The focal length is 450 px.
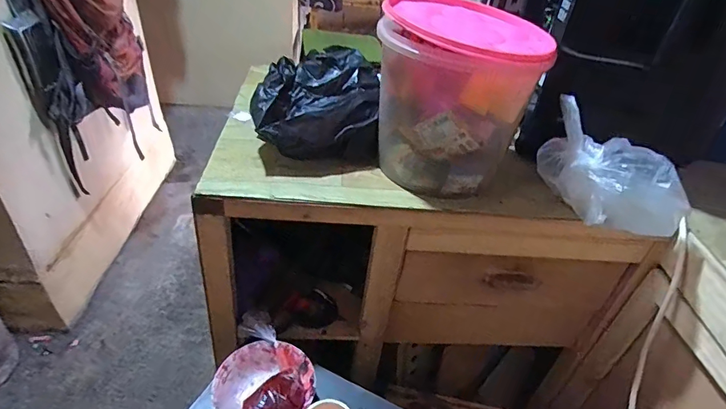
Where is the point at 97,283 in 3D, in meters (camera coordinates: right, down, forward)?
(-1.094, 0.326, 1.839)

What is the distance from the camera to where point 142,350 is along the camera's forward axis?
1637 mm

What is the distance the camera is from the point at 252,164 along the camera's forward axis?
748mm

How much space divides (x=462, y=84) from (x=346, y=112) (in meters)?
0.201

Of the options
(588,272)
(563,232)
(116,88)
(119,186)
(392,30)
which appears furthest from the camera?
(119,186)

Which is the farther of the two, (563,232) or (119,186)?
(119,186)

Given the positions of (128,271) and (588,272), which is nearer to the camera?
(588,272)

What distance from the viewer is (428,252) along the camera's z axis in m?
0.760

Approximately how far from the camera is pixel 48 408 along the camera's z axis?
145.8 centimetres

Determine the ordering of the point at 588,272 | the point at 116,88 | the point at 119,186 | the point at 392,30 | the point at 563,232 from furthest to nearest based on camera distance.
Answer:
the point at 119,186 > the point at 116,88 > the point at 588,272 > the point at 563,232 > the point at 392,30

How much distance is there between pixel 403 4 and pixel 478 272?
46.7 centimetres

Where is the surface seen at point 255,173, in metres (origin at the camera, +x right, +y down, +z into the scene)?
(-0.176, -0.051, 0.729)

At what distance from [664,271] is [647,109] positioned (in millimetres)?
285

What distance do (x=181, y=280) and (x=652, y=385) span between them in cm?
170.4

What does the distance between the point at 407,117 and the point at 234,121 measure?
1.248ft

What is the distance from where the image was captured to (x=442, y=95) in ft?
2.090

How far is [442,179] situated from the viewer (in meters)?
0.695

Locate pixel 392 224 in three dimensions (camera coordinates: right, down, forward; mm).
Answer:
(48, 32, 715)

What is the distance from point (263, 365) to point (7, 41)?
1.334m

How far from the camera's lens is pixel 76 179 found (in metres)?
1.633

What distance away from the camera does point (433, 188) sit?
28.19 inches

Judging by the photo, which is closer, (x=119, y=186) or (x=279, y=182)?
(x=279, y=182)

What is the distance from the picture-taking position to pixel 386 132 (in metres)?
0.719
